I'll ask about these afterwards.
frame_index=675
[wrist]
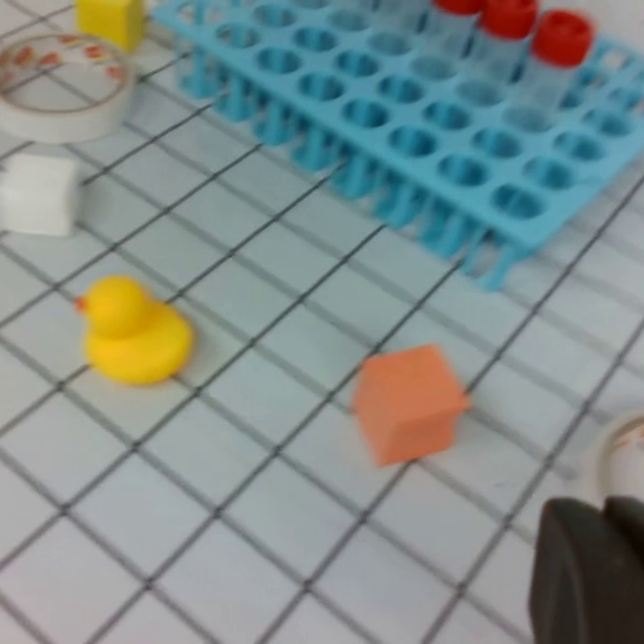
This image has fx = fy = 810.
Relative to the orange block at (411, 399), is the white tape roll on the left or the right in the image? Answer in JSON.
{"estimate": "left"}
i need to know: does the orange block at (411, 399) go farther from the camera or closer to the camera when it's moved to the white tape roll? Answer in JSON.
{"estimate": "farther"}
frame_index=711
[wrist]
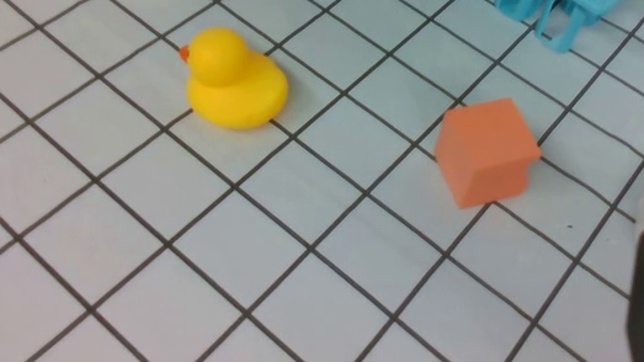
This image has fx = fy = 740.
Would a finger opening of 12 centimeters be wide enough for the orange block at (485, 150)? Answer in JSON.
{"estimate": true}
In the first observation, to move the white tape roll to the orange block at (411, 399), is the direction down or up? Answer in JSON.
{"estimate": "down"}
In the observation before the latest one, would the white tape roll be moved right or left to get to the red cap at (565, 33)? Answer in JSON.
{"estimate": "right"}
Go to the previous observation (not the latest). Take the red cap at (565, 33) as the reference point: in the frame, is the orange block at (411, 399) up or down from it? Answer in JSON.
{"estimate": "down"}
